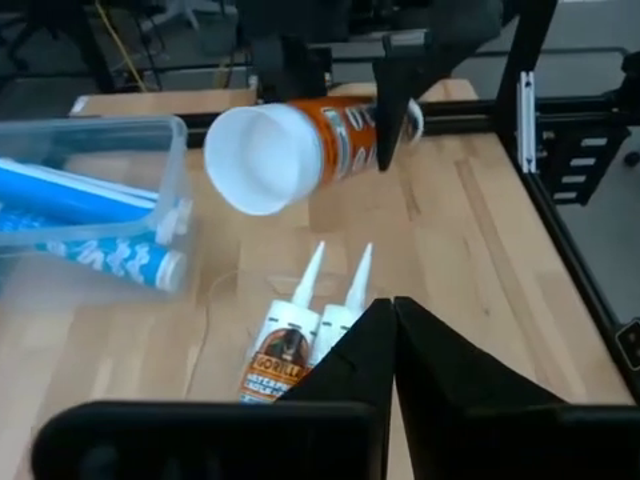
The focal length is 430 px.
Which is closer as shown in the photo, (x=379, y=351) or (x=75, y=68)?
(x=379, y=351)

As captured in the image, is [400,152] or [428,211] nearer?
[428,211]

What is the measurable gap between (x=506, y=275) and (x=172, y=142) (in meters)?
0.462

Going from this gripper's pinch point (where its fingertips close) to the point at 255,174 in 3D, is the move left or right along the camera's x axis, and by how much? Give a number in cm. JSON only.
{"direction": "left", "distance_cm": 5.1}

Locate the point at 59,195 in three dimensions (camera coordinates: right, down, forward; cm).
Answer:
(-29.0, -5.0, 50.4)

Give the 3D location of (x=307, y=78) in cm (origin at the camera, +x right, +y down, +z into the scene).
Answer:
(-0.8, -11.3, 30.3)

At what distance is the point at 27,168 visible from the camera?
50.0cm

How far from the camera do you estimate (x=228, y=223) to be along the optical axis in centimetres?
63.3

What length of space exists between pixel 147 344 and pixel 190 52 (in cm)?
279.4

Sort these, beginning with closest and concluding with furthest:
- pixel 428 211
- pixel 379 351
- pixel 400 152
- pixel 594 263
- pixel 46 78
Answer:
pixel 379 351, pixel 428 211, pixel 400 152, pixel 594 263, pixel 46 78

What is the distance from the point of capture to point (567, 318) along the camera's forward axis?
19.90 inches

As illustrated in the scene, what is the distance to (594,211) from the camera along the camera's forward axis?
1828 mm

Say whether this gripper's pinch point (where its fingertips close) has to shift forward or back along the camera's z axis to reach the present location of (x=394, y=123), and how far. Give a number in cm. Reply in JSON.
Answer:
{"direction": "forward", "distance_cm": 17.9}

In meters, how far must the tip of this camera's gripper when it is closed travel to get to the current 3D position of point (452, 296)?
0.453

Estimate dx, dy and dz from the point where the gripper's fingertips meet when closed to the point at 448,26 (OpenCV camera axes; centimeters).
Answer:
(5.5, -14.4, 13.6)

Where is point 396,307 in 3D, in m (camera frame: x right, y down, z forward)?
(0.018, 0.015, 0.098)

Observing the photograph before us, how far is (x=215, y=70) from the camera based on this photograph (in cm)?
271.1

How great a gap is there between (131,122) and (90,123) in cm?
4.8

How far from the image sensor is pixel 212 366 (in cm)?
48.9

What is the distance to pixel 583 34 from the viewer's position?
9.510ft

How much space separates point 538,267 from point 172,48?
2.980 m

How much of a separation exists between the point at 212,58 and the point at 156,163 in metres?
2.424

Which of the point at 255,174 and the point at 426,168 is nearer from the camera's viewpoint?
the point at 255,174

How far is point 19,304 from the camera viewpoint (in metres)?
0.555

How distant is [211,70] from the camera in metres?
2.707

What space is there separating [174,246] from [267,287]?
124 mm

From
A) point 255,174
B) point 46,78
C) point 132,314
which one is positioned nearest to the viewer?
point 255,174
